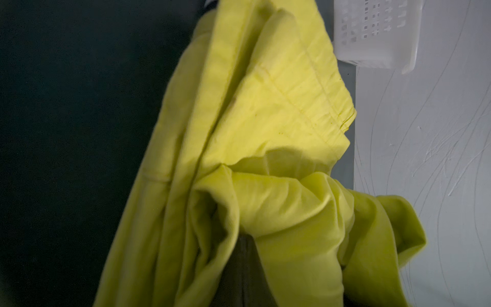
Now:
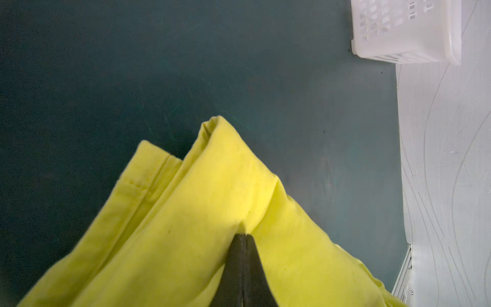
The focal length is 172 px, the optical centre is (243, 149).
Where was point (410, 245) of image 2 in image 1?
hidden
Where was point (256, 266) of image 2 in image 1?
on the gripper
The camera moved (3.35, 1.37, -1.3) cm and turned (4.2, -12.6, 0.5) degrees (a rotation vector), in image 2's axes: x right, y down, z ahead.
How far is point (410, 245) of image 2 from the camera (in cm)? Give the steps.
In image 1: hidden, so can't triangulate
Estimated depth ≈ 52.7 cm
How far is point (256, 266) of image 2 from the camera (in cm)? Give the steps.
In image 1: it moves with the camera, so can't triangulate
Estimated depth ≈ 7.1 cm
